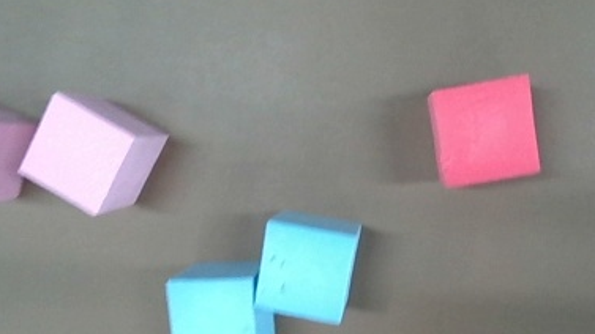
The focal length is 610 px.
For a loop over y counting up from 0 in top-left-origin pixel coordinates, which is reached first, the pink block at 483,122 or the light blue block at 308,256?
the pink block
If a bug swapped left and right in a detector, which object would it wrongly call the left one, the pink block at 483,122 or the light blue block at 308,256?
the pink block
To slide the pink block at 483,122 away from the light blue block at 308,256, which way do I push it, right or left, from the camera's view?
right
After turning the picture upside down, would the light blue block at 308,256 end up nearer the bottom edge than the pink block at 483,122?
no
